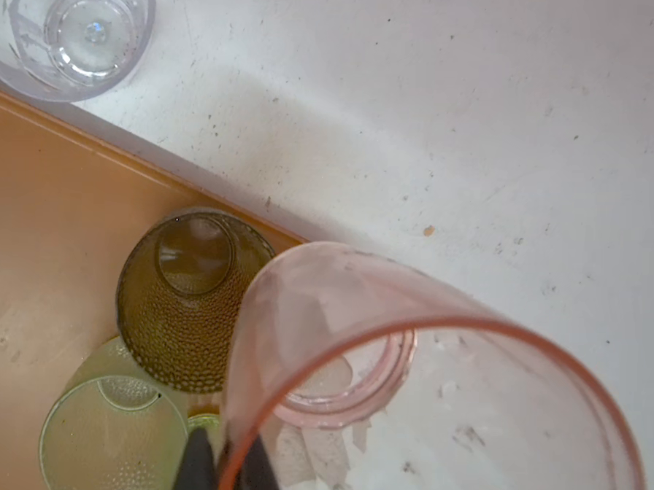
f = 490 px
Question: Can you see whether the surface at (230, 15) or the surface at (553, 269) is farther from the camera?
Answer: the surface at (553, 269)

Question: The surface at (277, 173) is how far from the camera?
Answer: 12.4 in

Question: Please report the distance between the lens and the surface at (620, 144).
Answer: 14.9 in

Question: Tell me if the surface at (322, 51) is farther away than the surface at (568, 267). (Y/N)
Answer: N

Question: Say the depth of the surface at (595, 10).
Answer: 14.0 in

